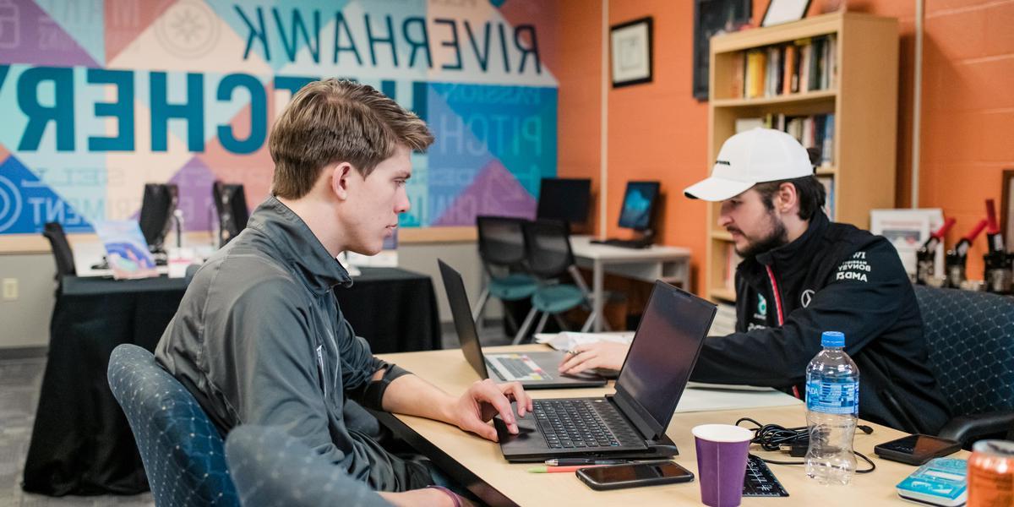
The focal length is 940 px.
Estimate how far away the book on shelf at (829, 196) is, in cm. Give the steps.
Edge pixels: (826, 176), (831, 220)
Actual size ~ 18.9 cm
Size in pixels = sqrt((831 - 826)**2 + (220 - 176)**2) = 44 px
Depth = focal length * actual size / size in pixels = 940 * 18.9 / 44 = 403.8 cm
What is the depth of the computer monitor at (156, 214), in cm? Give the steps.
Edge pixels: (165, 183), (152, 253)
Actual size ~ 38.4 cm
Size in pixels = sqrt((165 - 152)**2 + (253 - 183)**2) = 71 px
Depth = focal length * actual size / size in pixels = 940 * 38.4 / 71 = 508.4 cm
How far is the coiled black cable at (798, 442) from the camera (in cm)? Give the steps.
Edge pixels: (734, 423), (874, 430)
Actual size ~ 24.2 cm
Size in pixels = sqrt((874 - 734)**2 + (430 - 423)**2) = 140 px
Depth = focal length * actual size / size in pixels = 940 * 24.2 / 140 = 162.5 cm
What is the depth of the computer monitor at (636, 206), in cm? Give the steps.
Edge pixels: (646, 180), (635, 230)
Actual size ~ 31.8 cm
Size in pixels = sqrt((646 - 635)**2 + (230 - 180)**2) = 51 px
Depth = focal length * actual size / size in pixels = 940 * 31.8 / 51 = 586.1 cm
